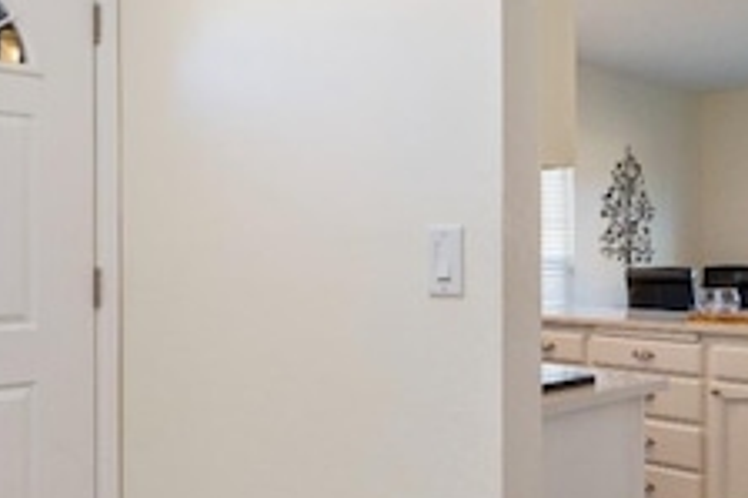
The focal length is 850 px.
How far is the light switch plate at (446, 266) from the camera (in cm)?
154.2
